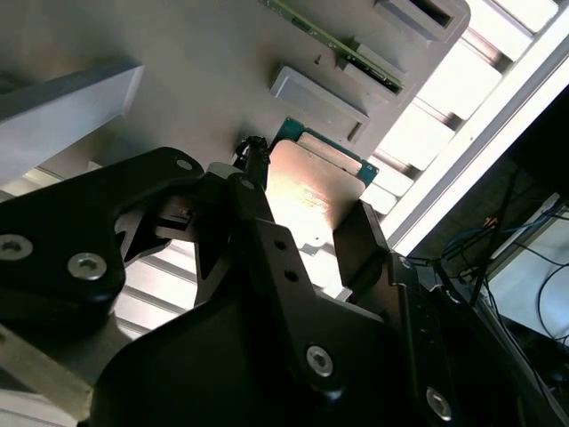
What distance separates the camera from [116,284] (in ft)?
0.22

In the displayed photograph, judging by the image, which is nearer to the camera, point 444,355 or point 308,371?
point 308,371

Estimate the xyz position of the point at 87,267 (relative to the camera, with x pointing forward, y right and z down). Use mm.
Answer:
(66, -37, 11)

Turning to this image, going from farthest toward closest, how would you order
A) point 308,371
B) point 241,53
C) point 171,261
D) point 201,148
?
point 171,261, point 201,148, point 241,53, point 308,371

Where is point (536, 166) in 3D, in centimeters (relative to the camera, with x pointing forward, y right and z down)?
(97.8, 71.1, -12.3)

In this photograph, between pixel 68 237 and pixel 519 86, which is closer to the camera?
pixel 68 237

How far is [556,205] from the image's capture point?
0.90 m

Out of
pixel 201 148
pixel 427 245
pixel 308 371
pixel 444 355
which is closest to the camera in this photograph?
pixel 308 371

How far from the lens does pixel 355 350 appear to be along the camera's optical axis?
7.7cm

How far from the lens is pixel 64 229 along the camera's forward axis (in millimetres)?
71

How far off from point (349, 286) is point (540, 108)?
180mm

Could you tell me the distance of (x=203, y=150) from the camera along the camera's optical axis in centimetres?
22.1

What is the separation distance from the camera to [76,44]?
0.19 m

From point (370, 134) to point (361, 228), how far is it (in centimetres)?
9.0

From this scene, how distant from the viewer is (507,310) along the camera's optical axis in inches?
50.01

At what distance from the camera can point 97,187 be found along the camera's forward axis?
0.09 metres

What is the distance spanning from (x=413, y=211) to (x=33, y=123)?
224 millimetres

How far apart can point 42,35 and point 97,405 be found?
0.21 meters

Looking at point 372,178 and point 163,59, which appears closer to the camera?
point 372,178

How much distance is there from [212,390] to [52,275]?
0.114ft

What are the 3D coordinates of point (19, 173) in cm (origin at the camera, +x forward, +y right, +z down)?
(12.3, -9.3, -1.3)

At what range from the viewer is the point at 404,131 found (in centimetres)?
22.1
